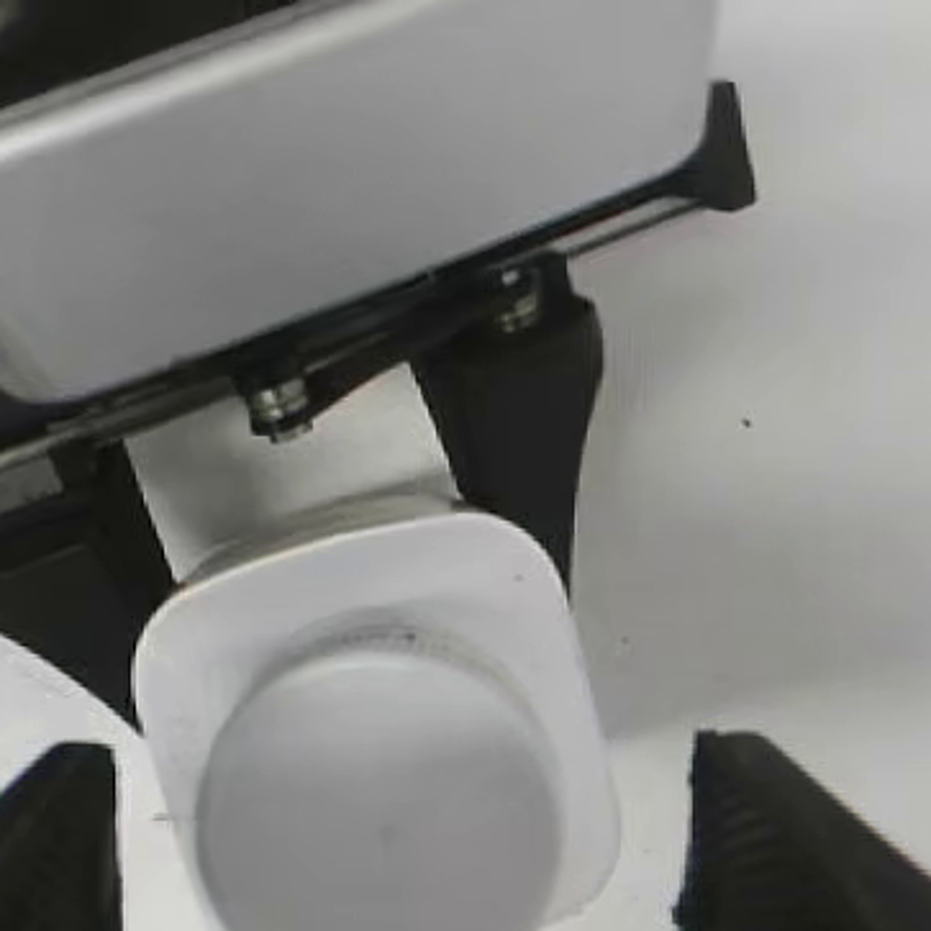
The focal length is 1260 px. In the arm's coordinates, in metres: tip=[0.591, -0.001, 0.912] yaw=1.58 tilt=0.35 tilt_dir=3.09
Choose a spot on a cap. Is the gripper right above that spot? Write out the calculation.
Cap: pixel (378, 847)
Where the gripper would land: (405, 802)
Error right in the image ≈ -0.003 m
Error up in the image ≈ -0.005 m
Image right, in the arm's axes = (cos(yaw), sin(yaw)) = (cos(1.58), sin(1.58)) = (-0.009, 1.000)
Image up, in the arm's axes = (-sin(yaw), cos(yaw)) = (-1.000, -0.009)
Move = error right * image right + error up * image up = -0.003 * (-0.009, 1.000) + (-0.005) * (-1.000, -0.009) = (0.005, -0.003) m
Goal = tip + move = (0.591, -0.001) + (0.005, -0.003) = (0.596, -0.004) m
Length of the move = sqrt(0.005^2 + (-0.003)^2) = 0.006 m
Lined up (within 0.02 m)? 0.006 < 0.02, so yes
